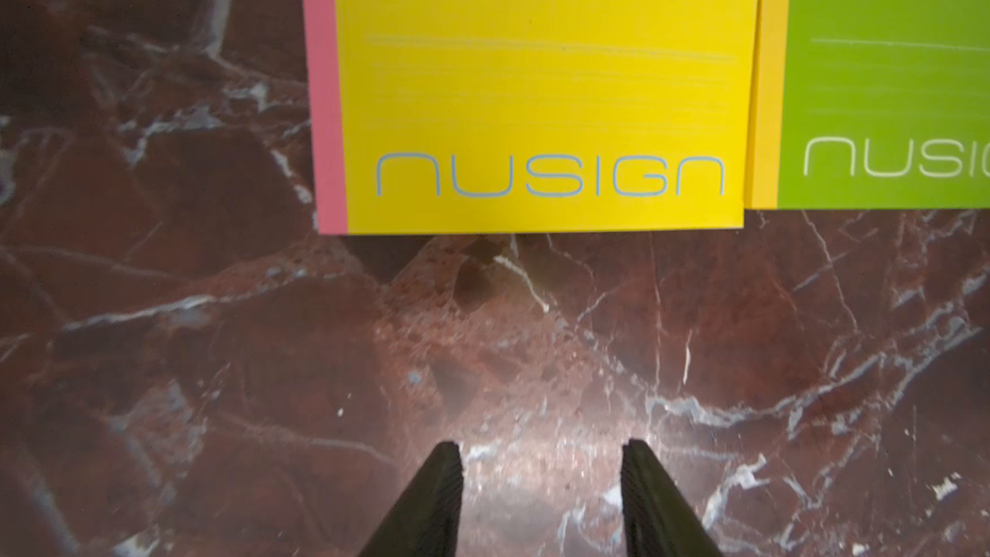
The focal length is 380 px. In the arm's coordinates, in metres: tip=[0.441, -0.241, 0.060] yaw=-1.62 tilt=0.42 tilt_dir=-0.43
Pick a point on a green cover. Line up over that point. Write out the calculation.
Green cover: pixel (936, 26)
Where the gripper would land: (521, 380)
Offset right in the image ~ 0.155 m
Offset up in the image ~ 0.122 m
Image right, in the arm's axes = (cos(yaw), sin(yaw)) = (cos(-1.62), sin(-1.62)) = (-0.049, -0.999)
Image up, in the arm's axes = (-sin(yaw), cos(yaw)) = (0.999, -0.049)
Move = offset right * image right + offset up * image up = 0.155 * (-0.049, -0.999) + 0.122 * (0.999, -0.049) = (0.114, -0.161) m
Target = tip + move = (0.441, -0.241) + (0.114, -0.161) = (0.555, -0.402) m
Length of the move = sqrt(0.114**2 + (-0.161)**2) = 0.197 m
Lined up before moving (within 0.02 m)? 0.197 >= 0.02, so no
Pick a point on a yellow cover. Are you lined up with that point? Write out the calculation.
Yellow cover: pixel (546, 36)
Where the gripper would land: (521, 380)
Offset right in the image ~ 0.009 m
Offset up in the image ~ 0.111 m
Image right, in the arm's axes = (cos(yaw), sin(yaw)) = (cos(-1.62), sin(-1.62)) = (-0.049, -0.999)
Image up, in the arm's axes = (-sin(yaw), cos(yaw)) = (0.999, -0.049)
Move = offset right * image right + offset up * image up = 0.009 * (-0.049, -0.999) + 0.111 * (0.999, -0.049) = (0.110, -0.014) m
Target = tip + move = (0.441, -0.241) + (0.110, -0.014) = (0.551, -0.255) m
Length of the move = sqrt(0.110**2 + (-0.014)**2) = 0.111 m
Lined up (within 0.02 m)? 0.111 >= 0.02, so no
